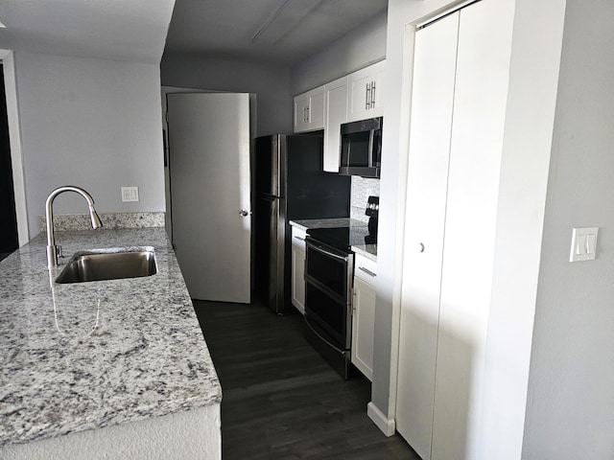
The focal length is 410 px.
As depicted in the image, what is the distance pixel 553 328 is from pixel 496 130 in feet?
2.23

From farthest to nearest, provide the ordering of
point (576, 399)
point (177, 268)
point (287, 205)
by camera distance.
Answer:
point (287, 205)
point (177, 268)
point (576, 399)

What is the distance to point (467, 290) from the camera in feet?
5.18

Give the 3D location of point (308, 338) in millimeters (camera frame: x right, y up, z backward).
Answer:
(11, -826, -3146)

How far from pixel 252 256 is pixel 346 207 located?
118cm

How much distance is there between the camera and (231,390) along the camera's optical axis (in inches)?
96.5

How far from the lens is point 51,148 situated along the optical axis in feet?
8.31

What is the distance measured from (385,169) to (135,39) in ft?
4.71

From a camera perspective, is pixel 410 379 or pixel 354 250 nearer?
pixel 410 379

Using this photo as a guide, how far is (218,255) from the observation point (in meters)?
3.93

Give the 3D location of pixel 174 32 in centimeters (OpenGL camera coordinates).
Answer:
(-103, 154, -323)

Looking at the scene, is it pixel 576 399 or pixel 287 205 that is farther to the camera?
pixel 287 205

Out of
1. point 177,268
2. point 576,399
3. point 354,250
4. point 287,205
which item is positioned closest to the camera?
point 576,399

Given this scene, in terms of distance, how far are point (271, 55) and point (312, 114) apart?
0.71 meters

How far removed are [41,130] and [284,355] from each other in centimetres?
211

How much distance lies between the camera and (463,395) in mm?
1621

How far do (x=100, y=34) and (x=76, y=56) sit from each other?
59 centimetres

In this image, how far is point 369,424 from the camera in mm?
2168

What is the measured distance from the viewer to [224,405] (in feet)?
7.55

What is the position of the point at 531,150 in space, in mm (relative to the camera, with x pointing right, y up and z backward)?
(682, 241, -1262)

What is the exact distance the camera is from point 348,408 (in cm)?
230

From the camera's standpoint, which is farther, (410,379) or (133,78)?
(133,78)

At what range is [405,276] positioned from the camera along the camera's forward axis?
1.94 m
